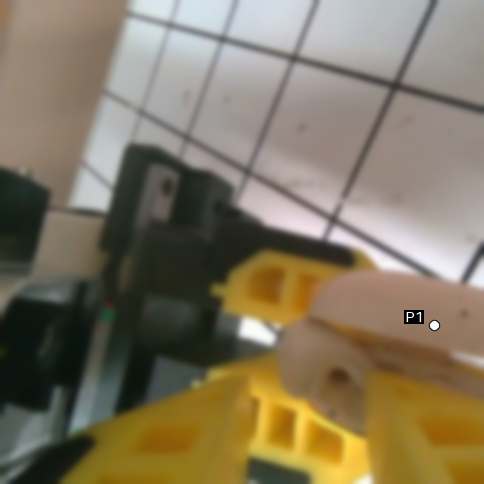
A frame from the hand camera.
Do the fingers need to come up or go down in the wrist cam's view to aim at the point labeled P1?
up

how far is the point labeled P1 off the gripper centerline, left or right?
1.0 inches to the right

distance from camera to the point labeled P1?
3.1 inches

